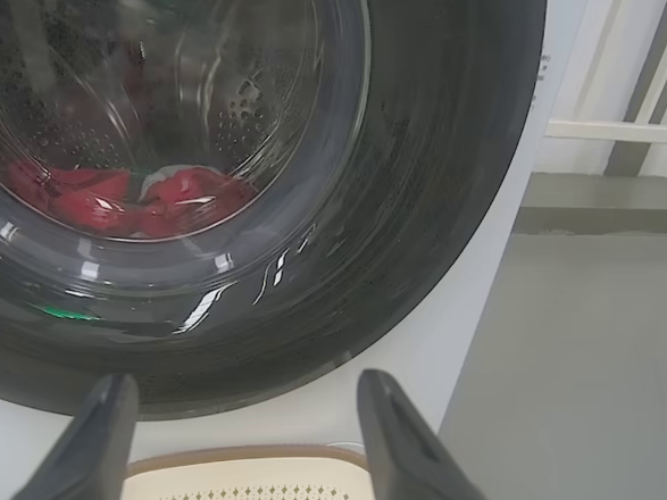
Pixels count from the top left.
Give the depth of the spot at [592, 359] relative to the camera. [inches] Around 39.9 inches.
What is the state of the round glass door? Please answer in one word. Shut
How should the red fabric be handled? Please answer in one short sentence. Grip it gently and lift it slowly so that it does not snag.
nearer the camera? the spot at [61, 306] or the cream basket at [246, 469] The spot at [61, 306].
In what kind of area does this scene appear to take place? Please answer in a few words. A laundry area
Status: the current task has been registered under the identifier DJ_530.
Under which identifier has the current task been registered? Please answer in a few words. DJ_530
